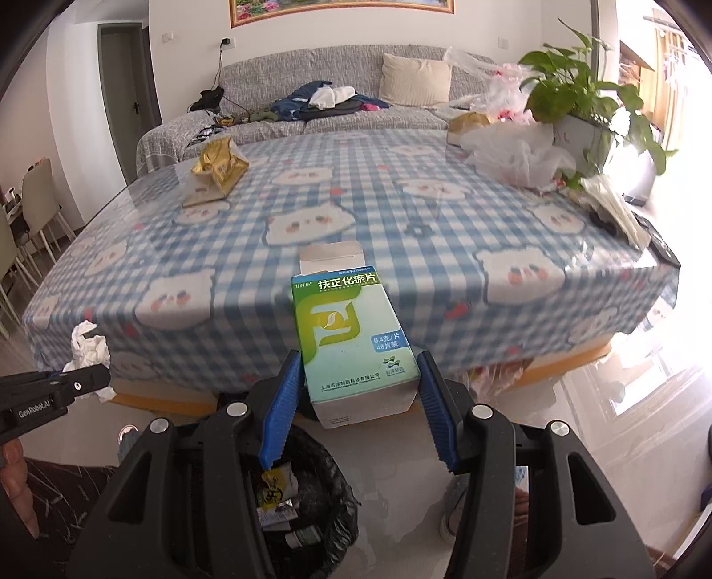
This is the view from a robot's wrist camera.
Estimate the camera's range to the spot at pixel (484, 113).
1. 0.505 m
2. 0.308 m
3. 0.188 m
1
Tell me the distance between the camera and the spot at pixel (295, 225).
1. 0.293 m
2. 0.135 m
1
Which one is deeper in the image, the spot at pixel (279, 82) or the spot at pixel (350, 117)?
1. the spot at pixel (279, 82)
2. the spot at pixel (350, 117)
1
From the camera's point of view, how much farther is the spot at pixel (349, 150) than the spot at pixel (142, 246)?
1. 0.206 m
2. 0.402 m
1
Give the 3D distance separating the spot at pixel (588, 222) and the spot at pixel (484, 113).
1. 0.200 m
2. 0.376 m
2
